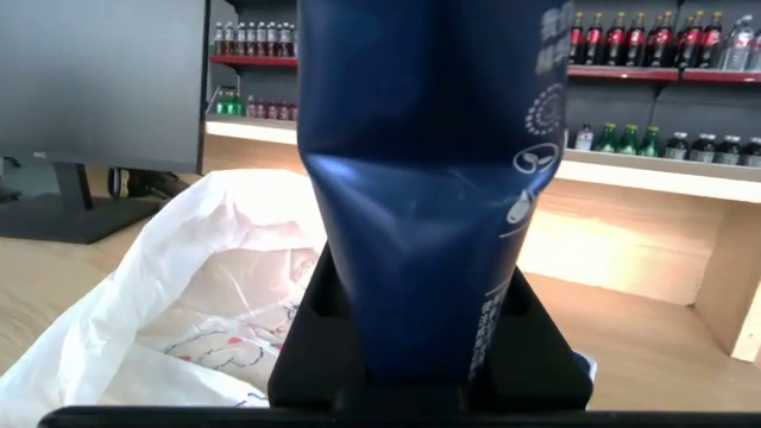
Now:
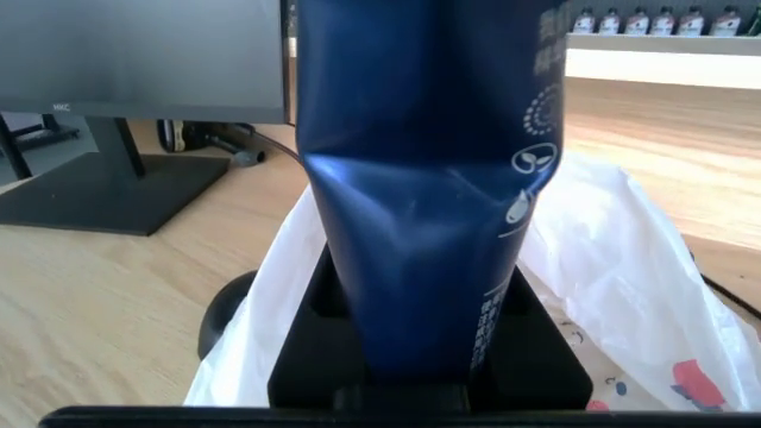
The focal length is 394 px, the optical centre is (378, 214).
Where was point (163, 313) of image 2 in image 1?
[88, 280]
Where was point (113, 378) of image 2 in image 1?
[48, 307]
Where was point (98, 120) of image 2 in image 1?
[63, 165]
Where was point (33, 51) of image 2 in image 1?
[27, 118]
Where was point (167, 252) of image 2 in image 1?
[98, 252]
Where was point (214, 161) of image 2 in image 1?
[148, 203]
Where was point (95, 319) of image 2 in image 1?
[40, 282]
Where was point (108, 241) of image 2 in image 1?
[56, 245]
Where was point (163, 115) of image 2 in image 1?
[112, 163]
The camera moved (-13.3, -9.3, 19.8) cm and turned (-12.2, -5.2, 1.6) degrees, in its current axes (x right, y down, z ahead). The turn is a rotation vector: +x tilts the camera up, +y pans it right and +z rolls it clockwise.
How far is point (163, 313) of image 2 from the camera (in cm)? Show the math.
In image 1: (88, 280)
Lens distortion: small
Corrected for the turn = (88, 280) rotated by (12.2, 5.2, -1.6) degrees = (144, 201)
Shift in y = 201 - 313 = -112 px
Pixels from centre = 201 - 214 = -13 px
Depth = (focal length * move down - pixels from centre * move ahead) / shift = (394 * (-9.3) - (-13) * 19.8) / (-112) = (-3664.2 - (-257.4)) / (-112) = -3406.8 / (-112) = 30.4 cm
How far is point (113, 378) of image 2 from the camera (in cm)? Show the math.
In image 1: (48, 307)
Lens distortion: small
Corrected for the turn = (48, 307) rotated by (12.2, 5.2, -1.6) degrees = (114, 226)
Shift in y = 226 - 378 = -152 px
Pixels from centre = 226 - 214 = 12 px
Depth = (focal length * move down - pixels from centre * move ahead) / shift = (394 * (-9.3) - 12 * 19.8) / (-152) = (-3664.2 - 237.6) / (-152) = -3901.8 / (-152) = 25.7 cm
